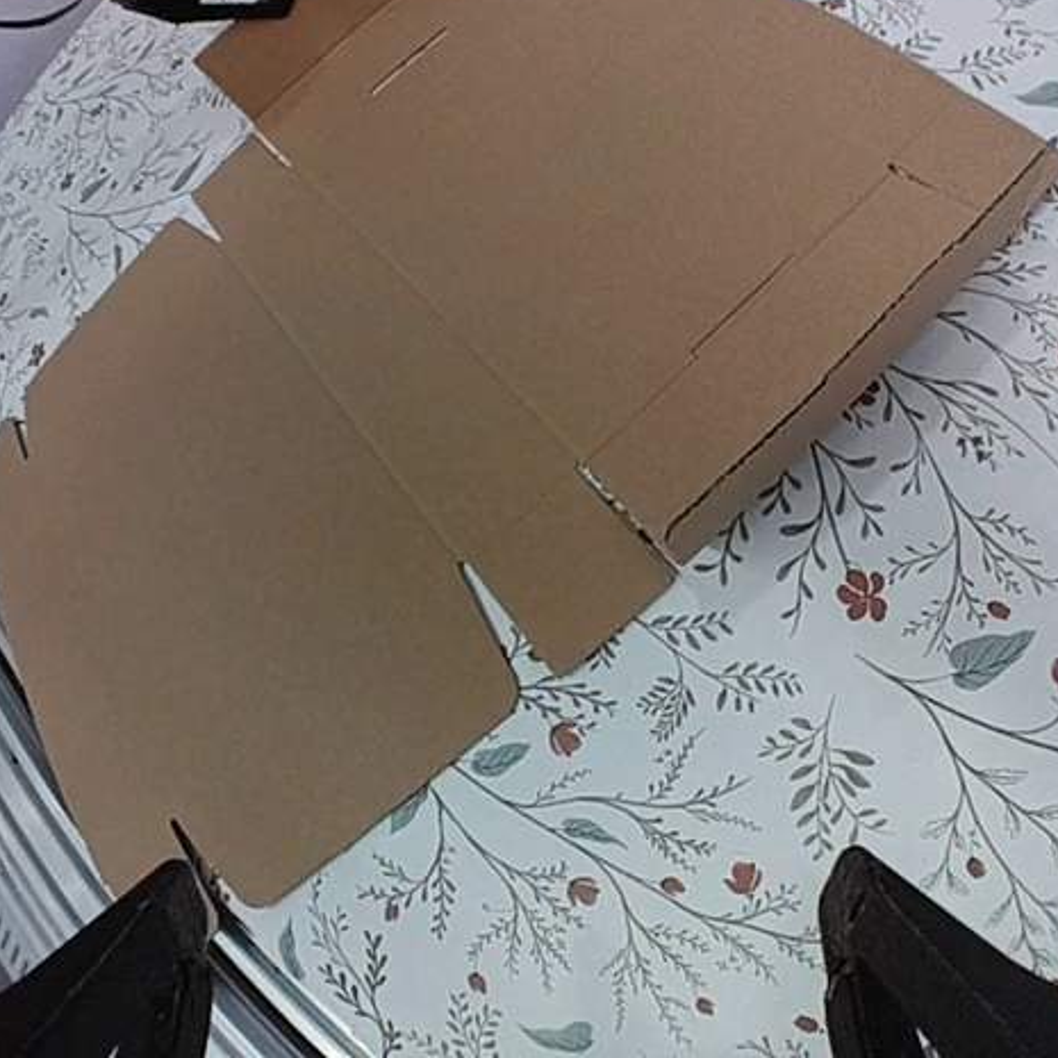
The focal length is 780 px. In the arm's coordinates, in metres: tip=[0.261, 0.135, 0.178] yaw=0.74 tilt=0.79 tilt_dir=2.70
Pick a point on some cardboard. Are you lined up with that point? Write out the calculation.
Cardboard: pixel (579, 233)
Where the gripper would land if lowered straight down: (692, 791)
Gap right in the picture ≈ -0.029 m
Gap up in the picture ≈ 0.227 m
Picture right, in the arm's axes = (cos(yaw), sin(yaw)) = (cos(0.74), sin(0.74)) = (0.738, 0.674)
Picture up, in the arm's axes = (-sin(yaw), cos(yaw)) = (-0.674, 0.738)
Move = gap right * picture right + gap up * picture up = -0.029 * (0.738, 0.674) + 0.227 * (-0.674, 0.738) = (-0.174, 0.148) m
Target = tip + move = (0.261, 0.135) + (-0.174, 0.148) = (0.087, 0.283) m
Length of the move = sqrt((-0.174)^2 + 0.148^2) = 0.228 m
Lined up (within 0.02 m)? 0.228 >= 0.02, so no
